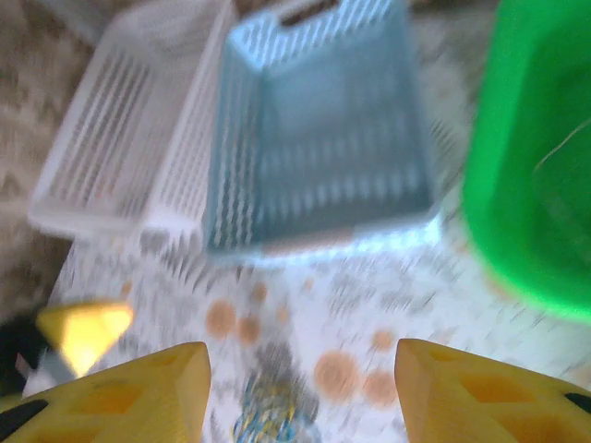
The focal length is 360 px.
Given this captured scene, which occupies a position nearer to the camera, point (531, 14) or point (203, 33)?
point (531, 14)

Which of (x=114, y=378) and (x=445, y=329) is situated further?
(x=445, y=329)

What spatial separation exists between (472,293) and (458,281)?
14mm

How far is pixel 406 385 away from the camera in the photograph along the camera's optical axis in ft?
0.282

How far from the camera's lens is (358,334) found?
0.320 m

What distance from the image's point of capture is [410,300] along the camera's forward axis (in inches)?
12.18

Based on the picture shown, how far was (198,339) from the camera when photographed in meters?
0.404

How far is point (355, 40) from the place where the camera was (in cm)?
43.2

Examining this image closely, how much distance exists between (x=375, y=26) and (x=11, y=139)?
577 millimetres

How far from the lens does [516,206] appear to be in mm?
275

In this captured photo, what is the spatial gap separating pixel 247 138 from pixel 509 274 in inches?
12.29

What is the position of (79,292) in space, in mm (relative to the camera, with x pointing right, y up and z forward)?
(-329, -107, 539)

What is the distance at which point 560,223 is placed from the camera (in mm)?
270

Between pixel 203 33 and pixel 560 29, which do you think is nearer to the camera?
pixel 560 29

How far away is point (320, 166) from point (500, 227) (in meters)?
0.212

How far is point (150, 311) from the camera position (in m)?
0.454

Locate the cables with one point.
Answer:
(269, 416)

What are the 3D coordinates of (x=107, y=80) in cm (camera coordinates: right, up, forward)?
(-29.5, 21.7, 55.2)
